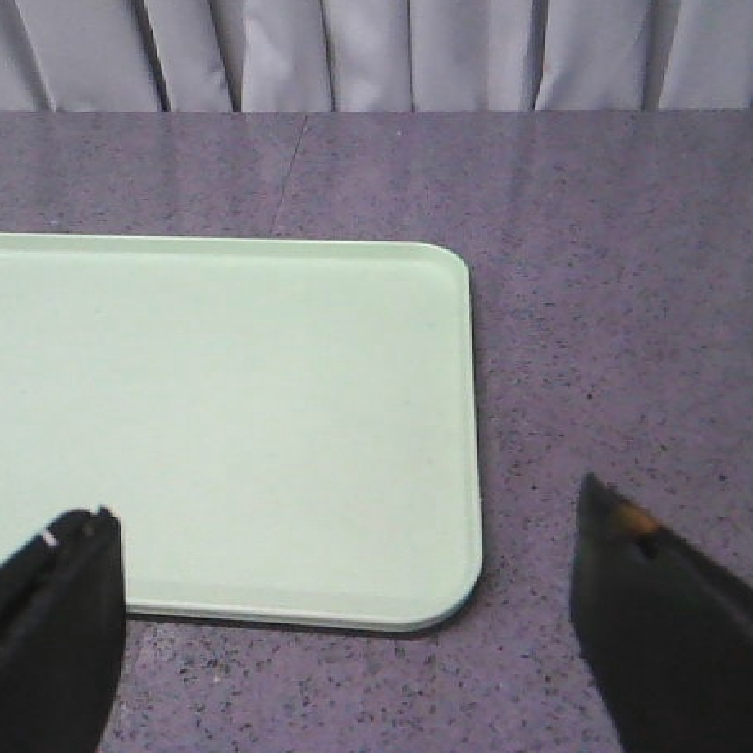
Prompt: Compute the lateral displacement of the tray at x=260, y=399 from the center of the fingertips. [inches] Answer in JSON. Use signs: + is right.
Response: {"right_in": -1.5}

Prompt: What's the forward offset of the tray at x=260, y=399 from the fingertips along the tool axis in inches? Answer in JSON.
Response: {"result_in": 10.6}

